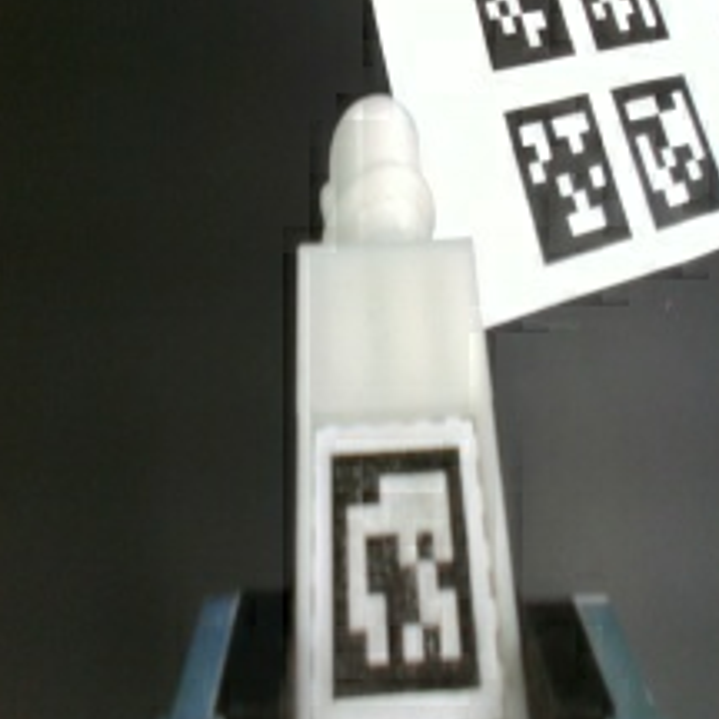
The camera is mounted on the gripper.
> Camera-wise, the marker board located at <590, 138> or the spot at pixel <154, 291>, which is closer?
the spot at pixel <154, 291>
